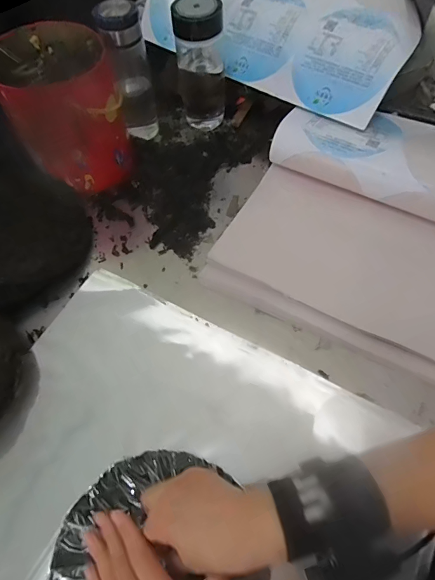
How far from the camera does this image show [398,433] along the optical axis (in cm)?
40.7

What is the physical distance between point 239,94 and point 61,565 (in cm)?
74.4

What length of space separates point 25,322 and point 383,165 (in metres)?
0.552

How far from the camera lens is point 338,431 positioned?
42.2cm

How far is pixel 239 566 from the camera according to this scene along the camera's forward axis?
0.895ft

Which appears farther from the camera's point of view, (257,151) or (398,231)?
(257,151)

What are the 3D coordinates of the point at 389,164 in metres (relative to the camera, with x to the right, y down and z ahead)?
(0.243, -0.177, 0.531)

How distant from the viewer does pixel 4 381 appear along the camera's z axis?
424 millimetres

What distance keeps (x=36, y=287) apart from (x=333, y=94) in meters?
0.525

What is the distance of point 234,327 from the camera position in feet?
1.609

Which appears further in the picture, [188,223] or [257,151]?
[257,151]

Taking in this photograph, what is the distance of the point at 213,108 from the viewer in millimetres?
742

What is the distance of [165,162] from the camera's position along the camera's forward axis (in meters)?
0.648

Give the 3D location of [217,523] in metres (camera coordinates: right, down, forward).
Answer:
(0.000, 0.191, 0.289)

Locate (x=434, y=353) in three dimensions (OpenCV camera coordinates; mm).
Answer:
(327, 96, 551)

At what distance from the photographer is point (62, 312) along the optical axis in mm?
502

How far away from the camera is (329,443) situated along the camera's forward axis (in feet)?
1.366

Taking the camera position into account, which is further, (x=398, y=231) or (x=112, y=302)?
(x=398, y=231)

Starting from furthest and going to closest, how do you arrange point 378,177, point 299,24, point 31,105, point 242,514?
point 299,24 > point 378,177 > point 31,105 > point 242,514

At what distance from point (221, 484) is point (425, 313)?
413 mm

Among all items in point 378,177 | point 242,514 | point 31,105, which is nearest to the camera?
point 242,514

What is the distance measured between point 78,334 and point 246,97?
52.1 cm

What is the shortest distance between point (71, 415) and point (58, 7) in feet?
2.579
